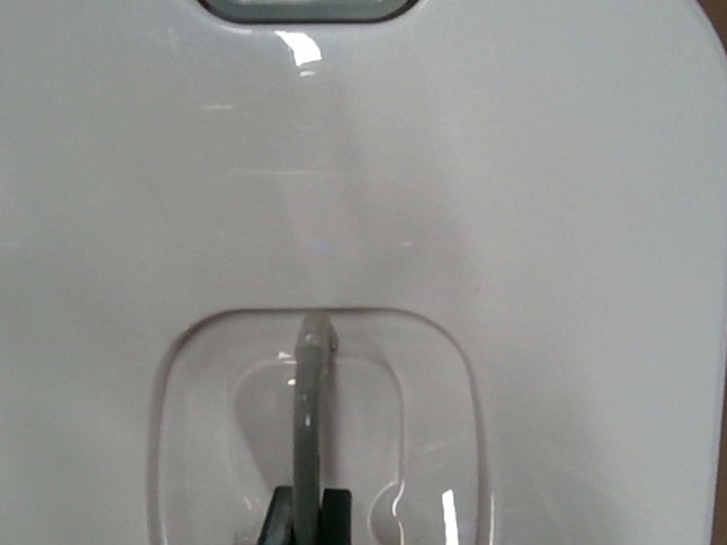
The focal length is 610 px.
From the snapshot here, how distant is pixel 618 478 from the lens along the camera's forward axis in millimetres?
164

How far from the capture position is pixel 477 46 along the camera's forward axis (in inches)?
6.10

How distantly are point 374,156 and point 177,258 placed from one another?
0.058 m

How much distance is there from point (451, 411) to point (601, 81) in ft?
0.309

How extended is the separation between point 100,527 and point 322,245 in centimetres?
10.4

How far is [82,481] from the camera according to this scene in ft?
0.544

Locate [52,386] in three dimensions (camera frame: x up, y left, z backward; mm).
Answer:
(-32, 87, -164)

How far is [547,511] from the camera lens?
167 millimetres

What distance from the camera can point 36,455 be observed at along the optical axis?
165 mm

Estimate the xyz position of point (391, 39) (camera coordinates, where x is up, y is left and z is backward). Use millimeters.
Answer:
(57, -7, -154)

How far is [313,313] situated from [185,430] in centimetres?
5.0

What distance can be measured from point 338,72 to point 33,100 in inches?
3.11

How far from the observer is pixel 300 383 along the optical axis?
6.10 inches

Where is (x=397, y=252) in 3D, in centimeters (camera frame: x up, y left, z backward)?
(0.5, -0.9, -16.0)

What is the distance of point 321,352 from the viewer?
0.516ft

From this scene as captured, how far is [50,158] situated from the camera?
0.158 metres

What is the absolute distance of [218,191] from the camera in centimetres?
15.9

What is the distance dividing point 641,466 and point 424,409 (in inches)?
2.41
